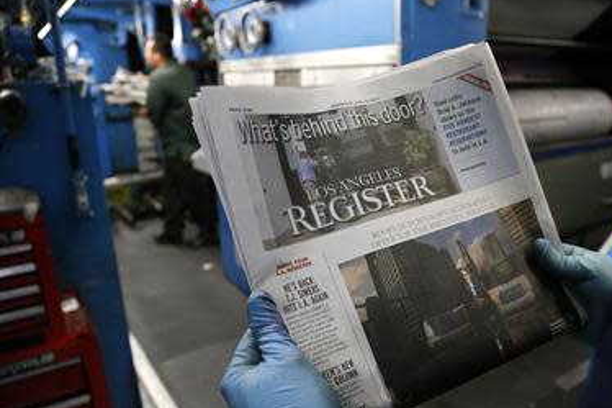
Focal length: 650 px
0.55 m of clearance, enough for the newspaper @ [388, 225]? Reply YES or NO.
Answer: YES.
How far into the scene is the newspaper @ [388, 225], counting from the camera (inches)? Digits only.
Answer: 24.3
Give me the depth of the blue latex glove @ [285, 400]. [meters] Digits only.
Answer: 0.565
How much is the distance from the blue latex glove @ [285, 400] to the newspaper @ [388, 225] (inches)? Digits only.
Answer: 7.2
